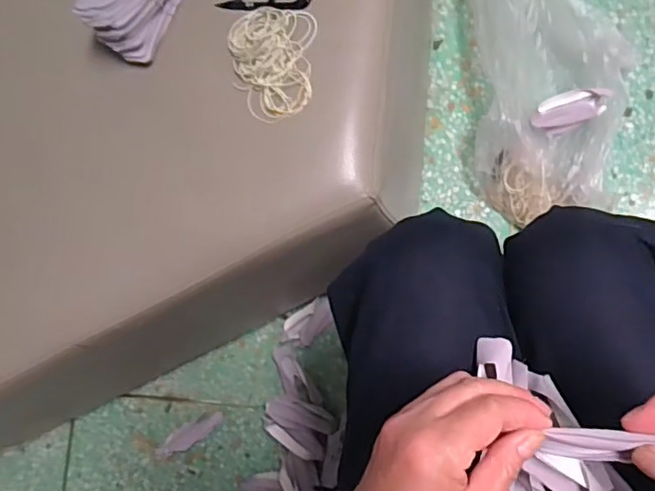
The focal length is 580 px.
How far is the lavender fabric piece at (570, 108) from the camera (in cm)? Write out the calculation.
Edge pixels: (530, 122), (610, 95)
Real size ~ 12.2 cm
Size in pixels = sqrt((610 - 530)**2 + (122 - 95)**2) = 84 px
Distance = focal length * real size / size in pixels = 580 * 12.2 / 84 = 84.2 cm
